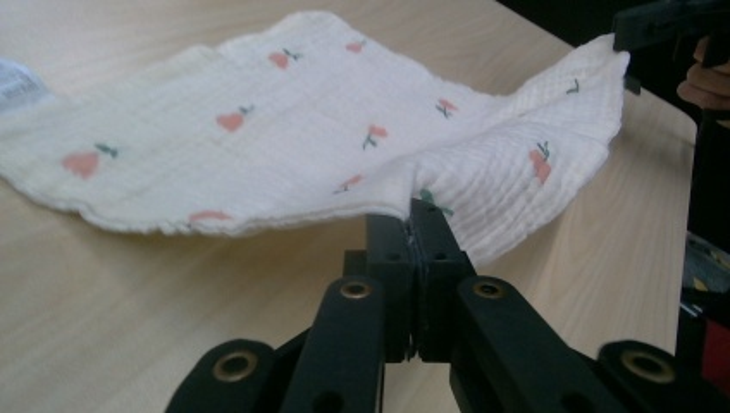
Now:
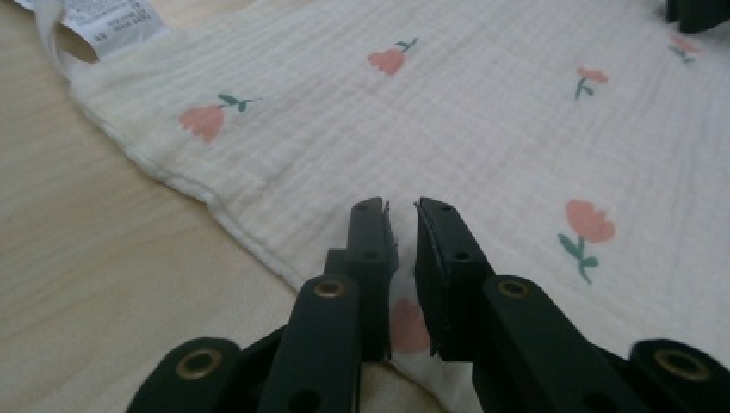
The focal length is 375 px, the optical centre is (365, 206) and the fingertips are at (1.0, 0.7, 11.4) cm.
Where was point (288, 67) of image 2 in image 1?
[153, 125]
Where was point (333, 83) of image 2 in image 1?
[188, 137]
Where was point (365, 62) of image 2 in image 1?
[214, 122]
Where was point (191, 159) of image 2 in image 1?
[71, 189]
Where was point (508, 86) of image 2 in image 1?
[318, 139]
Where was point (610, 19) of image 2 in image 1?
[399, 92]
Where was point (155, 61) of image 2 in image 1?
[42, 120]
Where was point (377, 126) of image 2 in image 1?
[219, 165]
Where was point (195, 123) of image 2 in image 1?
[75, 165]
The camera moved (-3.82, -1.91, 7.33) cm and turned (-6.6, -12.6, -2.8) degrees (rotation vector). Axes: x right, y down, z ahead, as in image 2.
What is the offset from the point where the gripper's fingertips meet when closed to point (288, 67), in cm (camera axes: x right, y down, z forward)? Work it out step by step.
Same point in image 1: (153, 125)
Lens distortion: small
With the camera's turn undone = (153, 125) rotated by (6.6, 12.6, 2.8) degrees = (251, 80)
Disparity in x = 251 − 288 = -37 px
Pixels from centre = 251 − 365 = -114 px
Depth = (focal length × move right − pixels from centre × move ahead) ÷ disparity = (375 × (-3.82) − (-114) × 7.33) ÷ (-37) = (-1432.5 − (-835.62)) ÷ (-37) = -596.88 ÷ (-37) = 16.1 cm
Right of the camera = (x − centre x) × depth ÷ focal length = (288 − 365) × 16.1 ÷ 375 = -3.3 cm
Down from the camera = (y − centre y) × depth ÷ focal length = (67 − 206) × 16.1 ÷ 375 = -6.0 cm
Offset = (right, down, depth) − fingertips = (-3.3, -6.0, 16.1) − (1.0, 0.7, 11.4) = (-4.3, -6.7, 4.7) cm
Between the fingers? no
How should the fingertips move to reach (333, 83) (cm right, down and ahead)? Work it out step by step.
Same point in image 1: (188, 137)
Lens distortion: small
With the camera's turn undone = (188, 137) rotated by (6.6, 12.6, 2.8) degrees = (282, 92)
Disparity in x = 282 − 333 = -51 px
Pixels from centre = 282 − 365 = -83 px
Depth = (focal length × move right − pixels from centre × move ahead) ÷ disparity = (375 × (-3.82) − (-83) × 7.33) ÷ (-51) = (-1432.5 − (-608.39)) ÷ (-51) = -824.11 ÷ (-51) = 16.2 cm
Right of the camera = (x − centre x) × depth ÷ focal length = (333 − 365) × 16.2 ÷ 375 = -1.4 cm
Down from the camera = (y − centre y) × depth ÷ focal length = (83 − 206) × 16.2 ÷ 375 = -5.3 cm
Offset = (right, down, depth) − fingertips = (-1.4, -5.3, 16.2) − (1.0, 0.7, 11.4) = (-2.4, -6.0, 4.8) cm
Between the fingers? no
